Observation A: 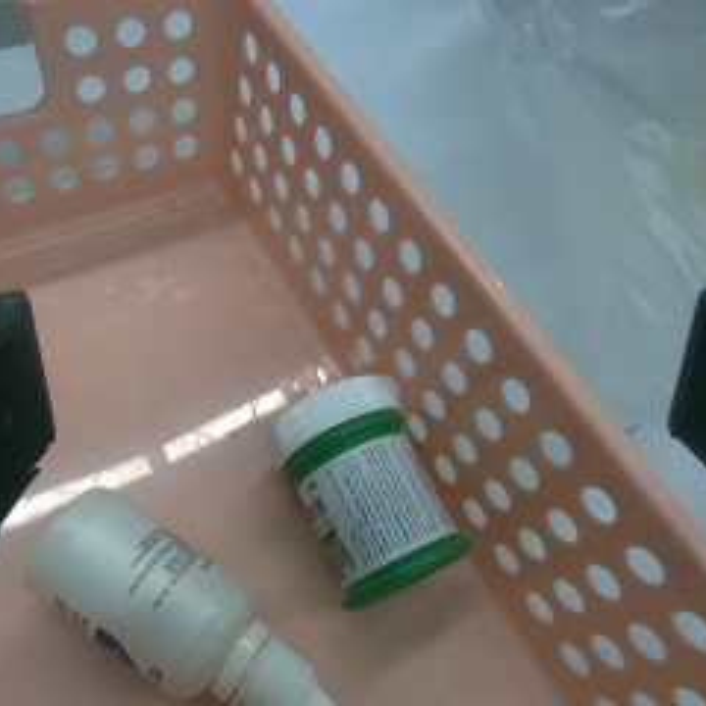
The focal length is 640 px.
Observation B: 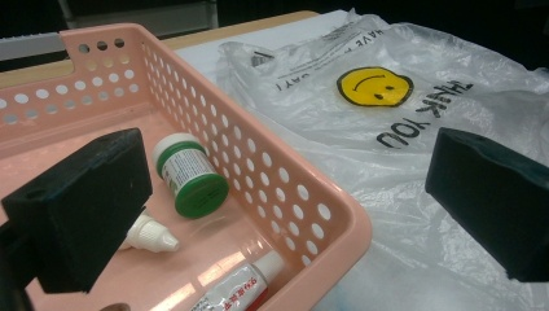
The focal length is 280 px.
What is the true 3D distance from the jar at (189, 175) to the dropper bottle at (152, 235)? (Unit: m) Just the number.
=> 0.044
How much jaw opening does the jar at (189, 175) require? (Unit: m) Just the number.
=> 0.034
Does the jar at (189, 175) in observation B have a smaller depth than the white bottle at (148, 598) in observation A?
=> No.
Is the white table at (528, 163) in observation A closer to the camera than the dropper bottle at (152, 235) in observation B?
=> No.
